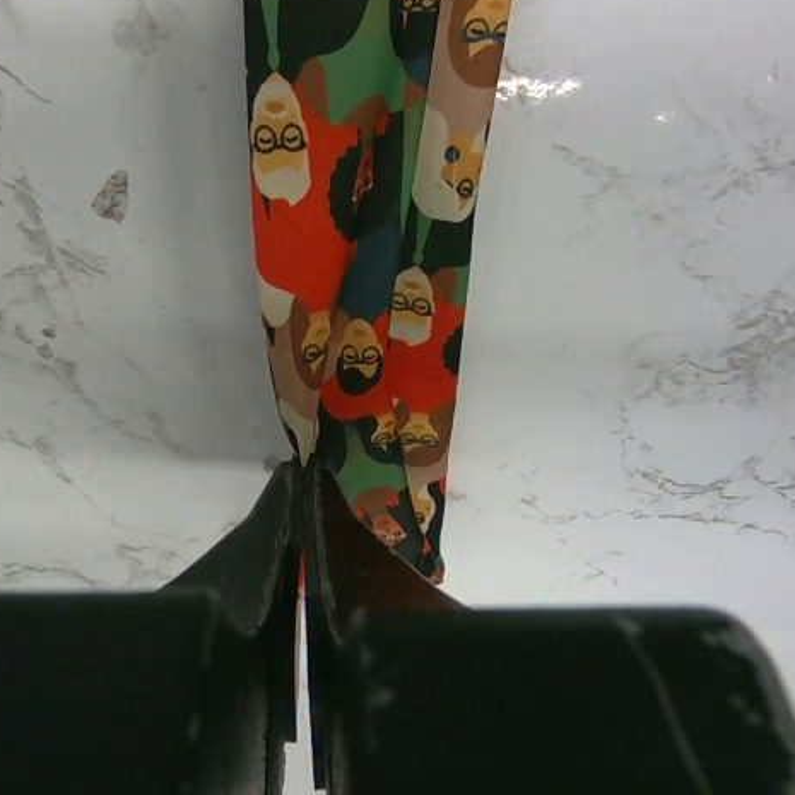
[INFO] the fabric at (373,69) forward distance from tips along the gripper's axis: 3 centimeters
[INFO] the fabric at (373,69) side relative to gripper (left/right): right
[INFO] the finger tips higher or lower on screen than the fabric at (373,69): lower
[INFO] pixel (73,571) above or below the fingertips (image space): below
